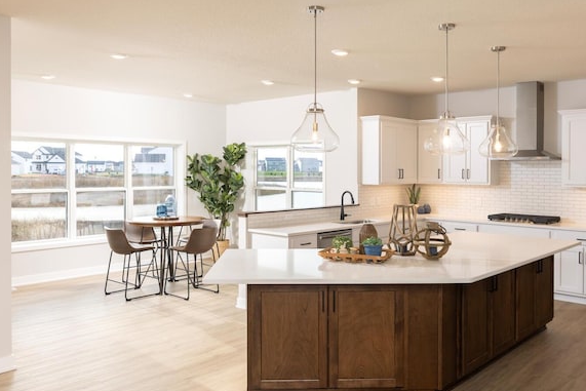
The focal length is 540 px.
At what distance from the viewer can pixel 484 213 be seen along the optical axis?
24.7 feet

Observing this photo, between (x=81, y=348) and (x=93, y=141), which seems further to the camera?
(x=93, y=141)

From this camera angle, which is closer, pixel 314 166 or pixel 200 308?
pixel 200 308

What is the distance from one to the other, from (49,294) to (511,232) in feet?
18.6

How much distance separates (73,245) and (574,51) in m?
6.58

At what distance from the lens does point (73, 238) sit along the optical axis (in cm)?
774

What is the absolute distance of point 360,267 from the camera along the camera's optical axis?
3.69 meters

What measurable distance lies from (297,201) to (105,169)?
2916mm

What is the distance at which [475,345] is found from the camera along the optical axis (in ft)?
12.8

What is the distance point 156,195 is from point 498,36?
5.92 m

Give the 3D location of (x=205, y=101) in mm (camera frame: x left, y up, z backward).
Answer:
(1422, 1541, -8931)

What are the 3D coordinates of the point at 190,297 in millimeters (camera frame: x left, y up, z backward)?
(1212, -1201, -6460)

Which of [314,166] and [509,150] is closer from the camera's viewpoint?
[509,150]

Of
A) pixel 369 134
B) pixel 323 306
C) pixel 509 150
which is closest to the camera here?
pixel 323 306

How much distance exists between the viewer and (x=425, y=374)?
3.53 metres

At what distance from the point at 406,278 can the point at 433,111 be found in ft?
17.1

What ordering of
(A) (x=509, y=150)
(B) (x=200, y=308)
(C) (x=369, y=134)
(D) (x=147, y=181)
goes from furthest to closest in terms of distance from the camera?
(D) (x=147, y=181), (C) (x=369, y=134), (B) (x=200, y=308), (A) (x=509, y=150)

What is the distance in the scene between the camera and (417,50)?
5.04 meters

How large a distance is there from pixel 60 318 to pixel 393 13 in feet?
14.2

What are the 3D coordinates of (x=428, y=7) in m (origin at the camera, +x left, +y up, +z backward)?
(-0.93, 1.28, -3.71)

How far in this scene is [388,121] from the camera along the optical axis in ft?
23.9

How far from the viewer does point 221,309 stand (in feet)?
19.2

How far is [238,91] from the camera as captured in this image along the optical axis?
7.86 m
